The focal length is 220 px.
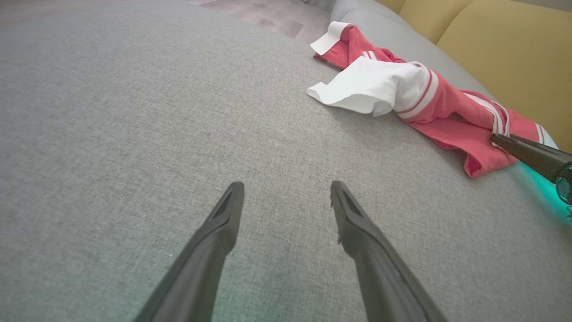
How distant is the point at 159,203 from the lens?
0.120m

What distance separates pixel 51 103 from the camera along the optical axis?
0.453 ft

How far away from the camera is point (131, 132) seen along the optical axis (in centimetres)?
14.0

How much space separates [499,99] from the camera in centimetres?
76.8

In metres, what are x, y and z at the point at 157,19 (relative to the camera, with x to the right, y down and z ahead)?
(-0.161, -0.190, 0.265)

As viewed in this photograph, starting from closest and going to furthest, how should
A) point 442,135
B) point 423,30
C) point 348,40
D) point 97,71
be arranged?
point 97,71
point 442,135
point 348,40
point 423,30

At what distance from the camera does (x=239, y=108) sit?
18.1 centimetres

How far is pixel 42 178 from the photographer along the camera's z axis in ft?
0.362

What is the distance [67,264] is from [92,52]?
0.185m

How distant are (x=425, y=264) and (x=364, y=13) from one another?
1371 mm

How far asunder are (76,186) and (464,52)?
1497mm

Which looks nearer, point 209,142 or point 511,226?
point 209,142

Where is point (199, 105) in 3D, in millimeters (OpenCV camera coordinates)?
(-67, -52, 171)

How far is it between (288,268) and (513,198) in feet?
0.795

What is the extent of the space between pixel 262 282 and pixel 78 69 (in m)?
0.209

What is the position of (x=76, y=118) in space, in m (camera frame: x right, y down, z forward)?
(-0.136, -0.034, 0.136)

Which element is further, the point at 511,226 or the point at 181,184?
the point at 511,226

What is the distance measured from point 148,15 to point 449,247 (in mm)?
402

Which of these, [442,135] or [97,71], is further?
[442,135]

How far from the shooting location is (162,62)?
195mm

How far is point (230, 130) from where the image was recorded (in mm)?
163

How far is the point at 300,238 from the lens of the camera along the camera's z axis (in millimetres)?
130

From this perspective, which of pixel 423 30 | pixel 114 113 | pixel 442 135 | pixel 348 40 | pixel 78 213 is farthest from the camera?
pixel 423 30
